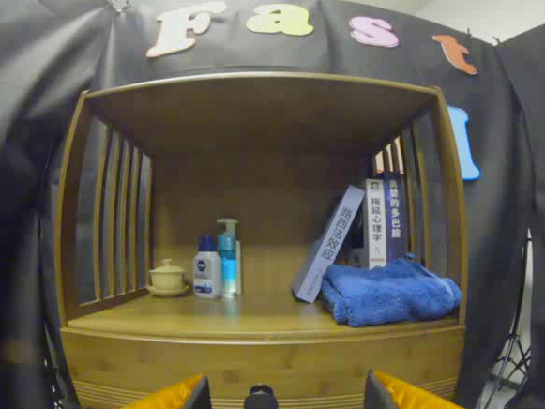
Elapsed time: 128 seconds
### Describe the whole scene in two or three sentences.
An open wooden cabinet with slatted sides stands in front of dark fabric decorated with colorful letters. On its shelf are a pale lidded cup on a saucer, two bottles, several books with Chinese writing on their spines and a blue towel. Parts of a gripper with orange-yellow pieces show along the bottom edge.

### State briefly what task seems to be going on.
The gripper seems to be facing the shelf, but the exact task isn't clear.

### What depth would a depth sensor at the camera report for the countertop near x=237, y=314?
42.0 centimetres

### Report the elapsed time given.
128 seconds

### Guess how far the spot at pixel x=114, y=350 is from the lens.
29.7 centimetres

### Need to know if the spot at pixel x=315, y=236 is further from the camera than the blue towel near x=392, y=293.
Yes

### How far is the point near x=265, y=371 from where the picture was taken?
29.6 centimetres

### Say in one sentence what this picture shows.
A wooden shelf unit holds a small lidded cup, two bottles, some books and a folded cloth, with dark fabric behind it and gripper fingers at the bottom edge.

